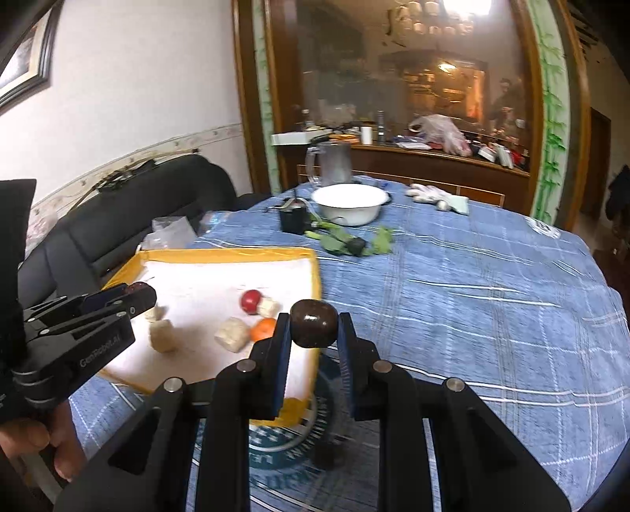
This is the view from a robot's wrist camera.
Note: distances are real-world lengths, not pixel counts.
Prompt: Work out how far pixel (x=118, y=178) is from pixel (x=236, y=69).
Response: Roughly 89.1 centimeters

Prompt: Tell me how far into the scene pixel (x=118, y=178) sits, measured from the camera.
Response: Roughly 84.0 centimeters

Prompt: I'd like the distance from the camera to pixel (x=236, y=69).
Response: Roughly 103.7 centimeters

Prompt: what's the gap in depth from pixel (x=420, y=215) to pixel (x=406, y=112)
Response: Roughly 39.4 centimeters

